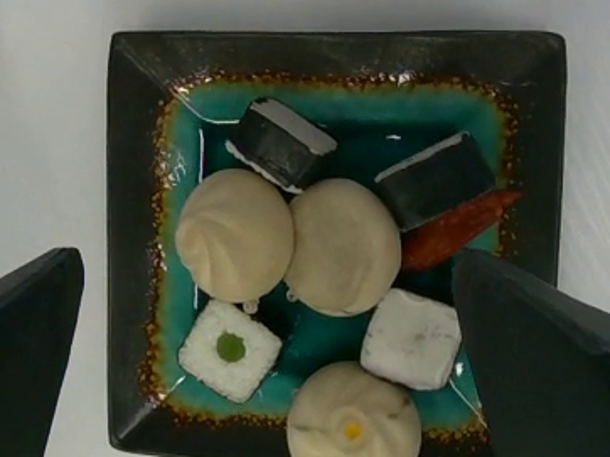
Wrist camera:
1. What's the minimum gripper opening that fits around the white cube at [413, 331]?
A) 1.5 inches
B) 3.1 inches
A
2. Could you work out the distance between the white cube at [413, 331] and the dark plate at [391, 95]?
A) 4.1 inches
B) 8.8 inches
A
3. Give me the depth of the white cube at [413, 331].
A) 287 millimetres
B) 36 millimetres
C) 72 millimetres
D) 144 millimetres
A
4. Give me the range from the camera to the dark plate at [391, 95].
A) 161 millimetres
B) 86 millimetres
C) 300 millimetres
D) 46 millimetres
C
